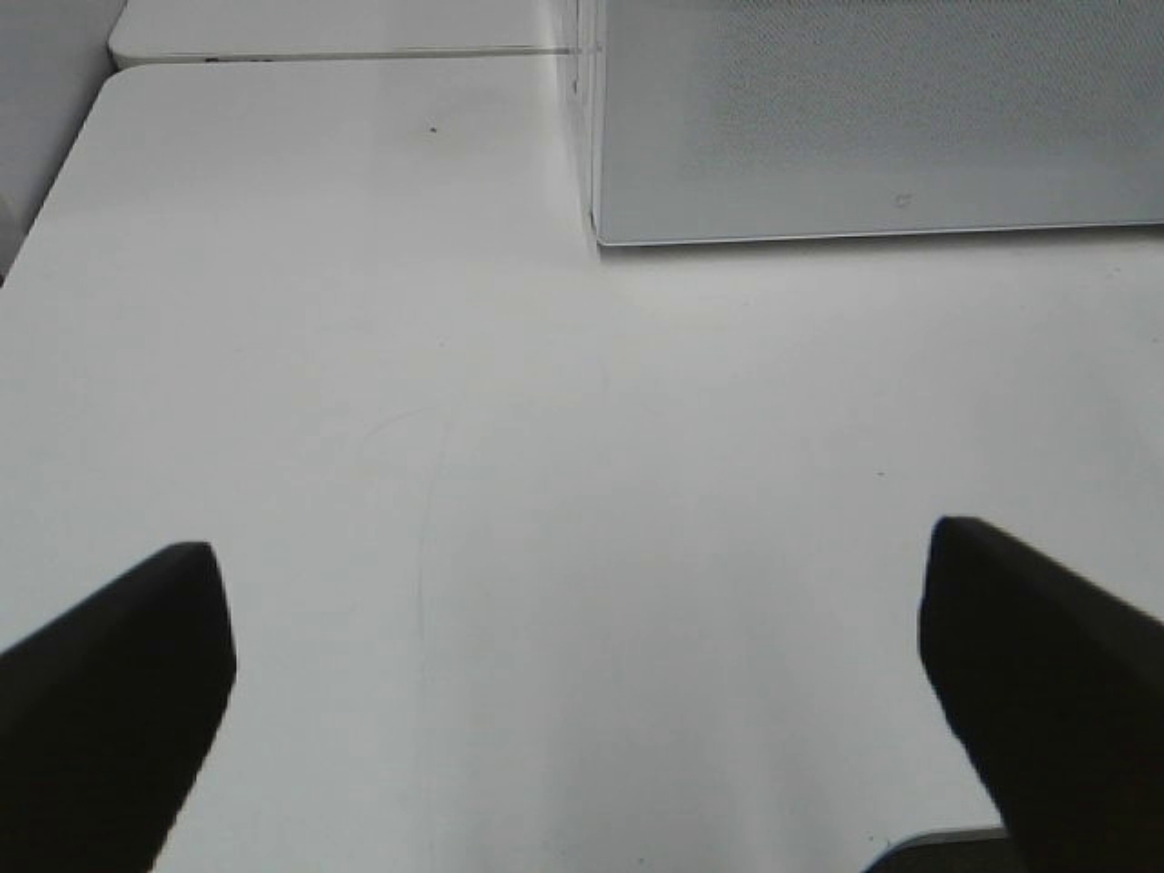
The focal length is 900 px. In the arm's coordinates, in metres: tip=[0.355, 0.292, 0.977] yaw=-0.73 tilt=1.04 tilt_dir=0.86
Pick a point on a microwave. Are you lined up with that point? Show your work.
Microwave: at (737, 119)
Spot straight below the gripper: below the picture
Error right in the picture ≈ 0.083 m
Error up in the picture ≈ 0.363 m
Picture right, in the arm's axes = (cos(yaw), sin(yaw)) = (cos(-0.73), sin(-0.73)) = (0.745, -0.667)
Picture up, in the arm's axes = (-sin(yaw), cos(yaw)) = (0.667, 0.745)
Move = error right × picture right + error up × picture up = 0.083 × (0.745, -0.667) + 0.363 × (0.667, 0.745) = (0.304, 0.215) m
Target = tip + move = (0.355, 0.292) + (0.304, 0.215) = (0.659, 0.507) m
Distance to move = √(0.304² + 0.215²) = 0.372 m
Lined up (within 0.02 m)? 0.372 ≥ 0.02, so no
